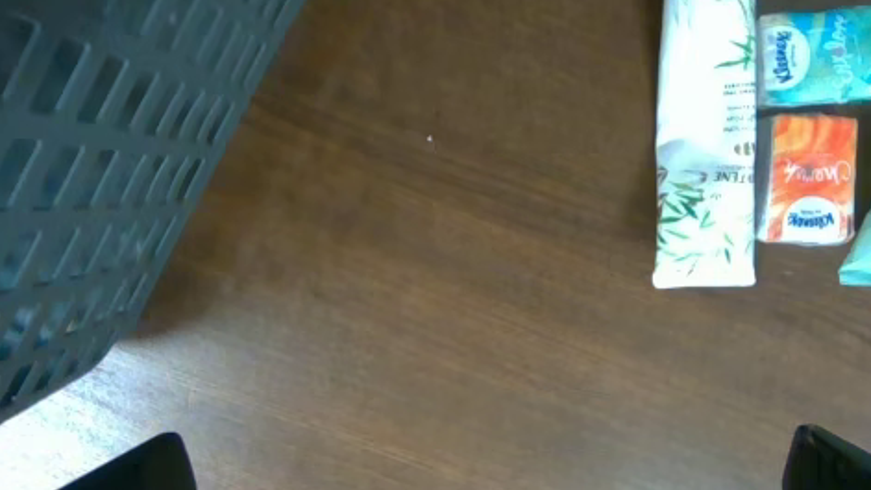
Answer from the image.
<question>Please state the horizontal and vertical adjustment that aligns the gripper's axis with the dark grey slatted plastic basket at (95, 26).</question>
<answer>133 millimetres to the left, 52 millimetres up</answer>
<question>The dark grey slatted plastic basket at (95, 26) — how far ahead of the fingertips along the approach axis?</question>
<answer>140 millimetres</answer>
